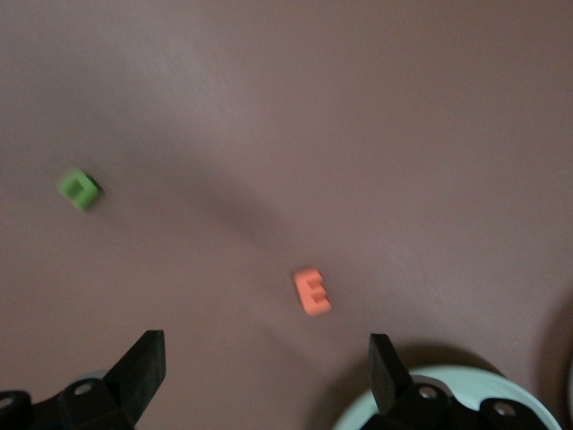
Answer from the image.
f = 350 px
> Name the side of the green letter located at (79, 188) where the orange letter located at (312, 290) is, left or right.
Right
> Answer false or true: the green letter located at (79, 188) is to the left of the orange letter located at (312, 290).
True
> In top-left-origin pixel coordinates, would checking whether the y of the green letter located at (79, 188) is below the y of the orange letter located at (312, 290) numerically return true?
Yes
